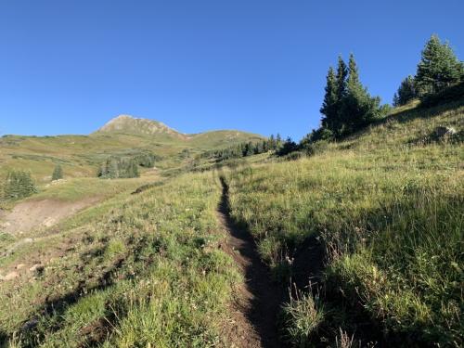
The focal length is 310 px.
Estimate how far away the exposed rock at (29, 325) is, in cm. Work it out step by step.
Opposite edges: (20, 328), (37, 324)
Real size ≈ 34.3 cm
Size in the image = sqrt((37 - 20)^2 + (328 - 324)^2) = 17 px
Distance = focal length * real size / size in the image = 310 * 34.3 / 17 = 625.5 cm
